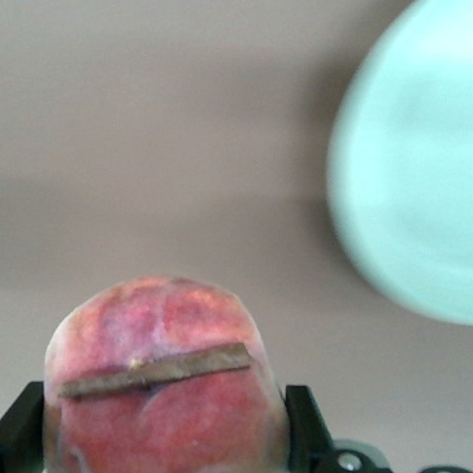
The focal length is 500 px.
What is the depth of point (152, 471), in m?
0.117
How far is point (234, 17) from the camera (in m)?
0.275
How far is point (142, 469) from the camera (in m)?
0.117
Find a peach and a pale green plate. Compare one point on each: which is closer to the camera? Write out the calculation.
Peach: at (186, 454), depth ≈ 11.8 cm
Pale green plate: at (472, 170), depth ≈ 30.3 cm
Depths: 11.8 < 30.3
Answer: peach
